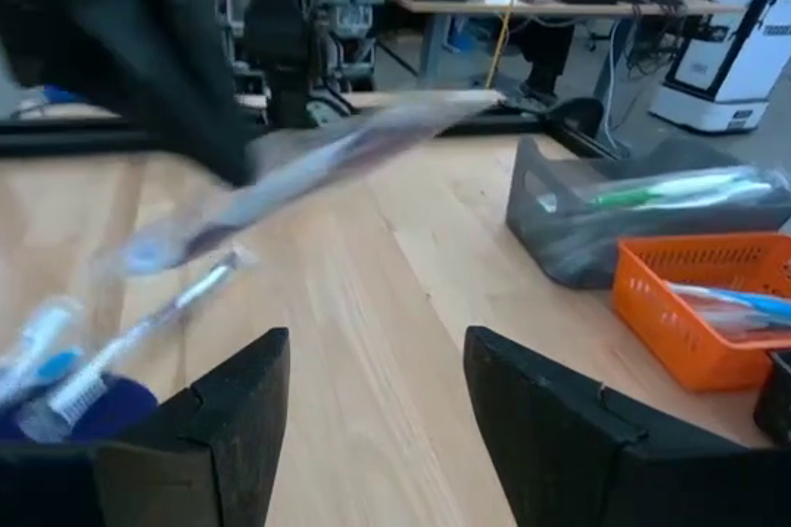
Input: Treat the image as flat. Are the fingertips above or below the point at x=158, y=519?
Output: above
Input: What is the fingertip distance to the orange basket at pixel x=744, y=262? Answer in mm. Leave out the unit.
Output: 425
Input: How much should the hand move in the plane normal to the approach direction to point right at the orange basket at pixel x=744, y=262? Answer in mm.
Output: 325 to the right, 77 down
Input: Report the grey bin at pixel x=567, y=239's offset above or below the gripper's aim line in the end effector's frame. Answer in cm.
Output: 6.1 down
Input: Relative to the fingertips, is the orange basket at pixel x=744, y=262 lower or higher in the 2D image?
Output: higher
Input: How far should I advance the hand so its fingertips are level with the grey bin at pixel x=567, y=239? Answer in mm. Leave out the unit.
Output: 274
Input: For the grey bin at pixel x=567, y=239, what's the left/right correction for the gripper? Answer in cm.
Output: 18.3 to the right
